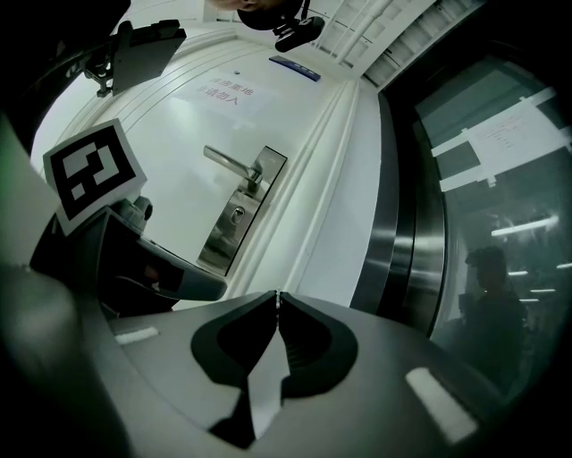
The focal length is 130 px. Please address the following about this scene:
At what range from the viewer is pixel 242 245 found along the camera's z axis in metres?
0.278

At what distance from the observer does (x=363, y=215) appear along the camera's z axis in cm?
37.6

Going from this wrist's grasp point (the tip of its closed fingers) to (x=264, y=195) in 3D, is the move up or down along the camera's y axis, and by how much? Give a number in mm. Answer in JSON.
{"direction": "up", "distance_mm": 121}

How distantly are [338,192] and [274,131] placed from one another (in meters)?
0.264

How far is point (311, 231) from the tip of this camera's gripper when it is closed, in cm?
19.0

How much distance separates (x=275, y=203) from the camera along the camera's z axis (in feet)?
0.973

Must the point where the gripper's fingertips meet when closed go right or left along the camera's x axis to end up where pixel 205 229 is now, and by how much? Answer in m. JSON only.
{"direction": "left", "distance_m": 0.166}

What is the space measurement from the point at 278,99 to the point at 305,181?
366 mm

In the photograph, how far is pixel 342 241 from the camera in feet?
1.107

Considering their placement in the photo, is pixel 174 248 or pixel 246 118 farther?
pixel 246 118

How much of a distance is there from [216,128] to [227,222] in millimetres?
274

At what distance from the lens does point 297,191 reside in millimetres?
306

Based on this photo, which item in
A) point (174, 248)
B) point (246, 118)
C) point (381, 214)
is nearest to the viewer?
point (174, 248)

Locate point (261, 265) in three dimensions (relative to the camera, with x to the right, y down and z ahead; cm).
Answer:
(-4.6, 7.9, 25.7)

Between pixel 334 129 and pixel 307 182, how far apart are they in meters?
0.259

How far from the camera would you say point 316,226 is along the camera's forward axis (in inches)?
11.18

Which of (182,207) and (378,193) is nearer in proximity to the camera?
(182,207)

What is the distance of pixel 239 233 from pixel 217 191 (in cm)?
11.2

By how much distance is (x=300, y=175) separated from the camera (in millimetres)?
318

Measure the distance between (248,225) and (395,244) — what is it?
420 millimetres

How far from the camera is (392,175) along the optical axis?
1.376ft

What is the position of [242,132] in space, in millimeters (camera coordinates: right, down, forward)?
(-118, -260, 327)

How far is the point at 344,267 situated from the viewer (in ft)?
1.072

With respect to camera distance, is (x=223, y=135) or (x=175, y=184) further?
(x=223, y=135)

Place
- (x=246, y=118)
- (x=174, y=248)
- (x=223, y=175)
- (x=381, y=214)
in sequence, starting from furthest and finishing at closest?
(x=381, y=214), (x=246, y=118), (x=223, y=175), (x=174, y=248)

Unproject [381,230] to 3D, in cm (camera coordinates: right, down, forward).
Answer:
(30.5, 1.7, 37.2)

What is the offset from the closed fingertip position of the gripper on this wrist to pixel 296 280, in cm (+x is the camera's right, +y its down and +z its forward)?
(3.0, 5.6, 14.7)
